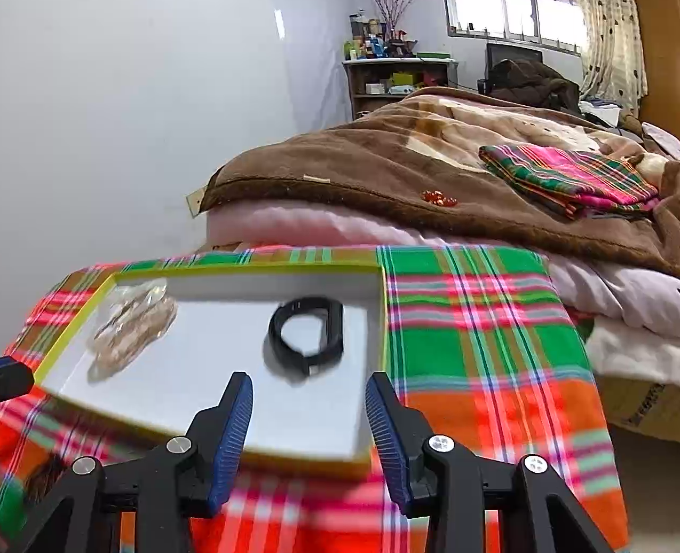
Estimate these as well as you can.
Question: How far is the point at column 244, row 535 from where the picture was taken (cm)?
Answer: The camera is separated from the point at column 244, row 535 by 12.7 cm.

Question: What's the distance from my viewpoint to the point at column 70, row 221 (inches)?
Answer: The point at column 70, row 221 sits 28.1 in from the camera.

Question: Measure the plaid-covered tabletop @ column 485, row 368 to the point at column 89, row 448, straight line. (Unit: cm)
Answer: The estimated distance from the point at column 89, row 448 to the plaid-covered tabletop @ column 485, row 368 is 28.9 cm.

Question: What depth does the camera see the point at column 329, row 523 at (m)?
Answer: The distance from the camera to the point at column 329, row 523 is 0.133 m.

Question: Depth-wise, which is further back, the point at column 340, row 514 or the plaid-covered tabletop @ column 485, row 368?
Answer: From the camera's viewpoint, the farther of the point at column 340, row 514 and the plaid-covered tabletop @ column 485, row 368 is the plaid-covered tabletop @ column 485, row 368.

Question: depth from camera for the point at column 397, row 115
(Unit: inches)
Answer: Relative to the camera, the point at column 397, row 115 sits at a depth of 28.9 in.

